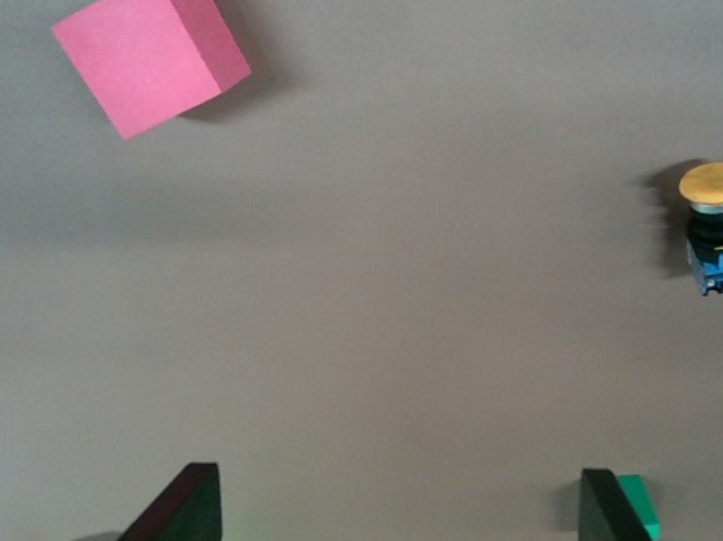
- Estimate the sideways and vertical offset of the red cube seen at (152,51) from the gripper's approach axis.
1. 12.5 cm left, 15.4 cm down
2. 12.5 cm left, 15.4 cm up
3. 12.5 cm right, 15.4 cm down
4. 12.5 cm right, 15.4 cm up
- 2
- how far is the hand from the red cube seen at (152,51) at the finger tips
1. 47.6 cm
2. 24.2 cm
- 2
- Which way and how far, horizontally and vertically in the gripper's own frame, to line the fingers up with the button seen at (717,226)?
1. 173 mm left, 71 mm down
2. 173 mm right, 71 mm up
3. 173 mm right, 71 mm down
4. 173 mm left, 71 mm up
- 2
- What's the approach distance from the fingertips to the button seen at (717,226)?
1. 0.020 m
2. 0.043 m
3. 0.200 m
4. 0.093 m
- 3
